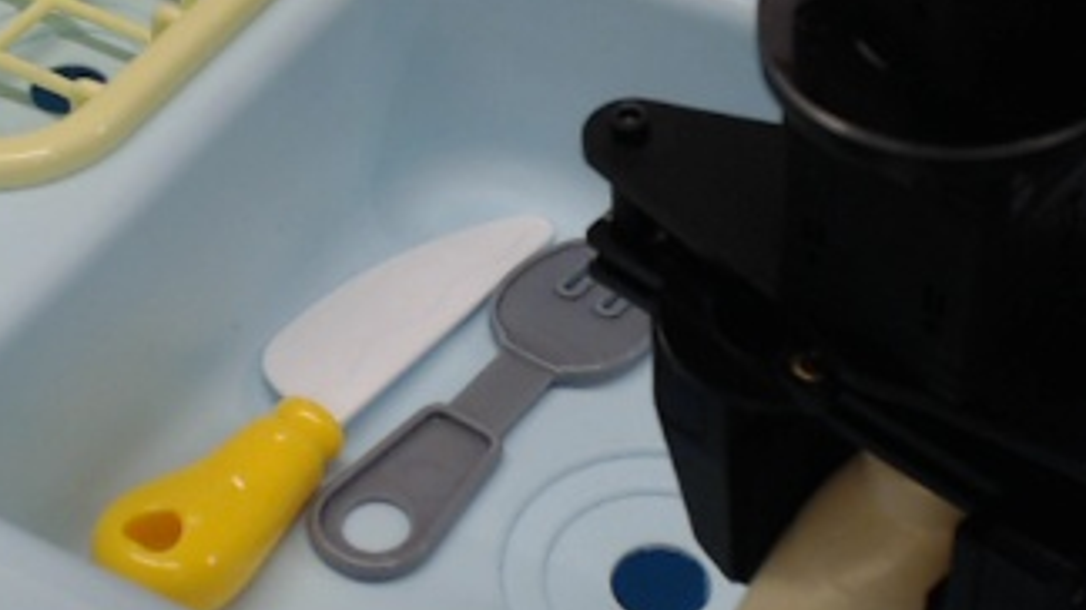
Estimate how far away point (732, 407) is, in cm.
25.9
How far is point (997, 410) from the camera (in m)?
0.227
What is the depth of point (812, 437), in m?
0.284
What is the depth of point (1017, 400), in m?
0.228
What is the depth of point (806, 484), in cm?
29.1
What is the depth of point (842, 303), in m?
0.231
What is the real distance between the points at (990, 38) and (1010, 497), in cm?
7.4
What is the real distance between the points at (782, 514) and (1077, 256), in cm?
7.7
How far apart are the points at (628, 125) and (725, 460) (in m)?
0.046
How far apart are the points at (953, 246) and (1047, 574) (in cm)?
4.5
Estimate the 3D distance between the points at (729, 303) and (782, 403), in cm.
1.9
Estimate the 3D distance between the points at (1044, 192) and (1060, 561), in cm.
4.8
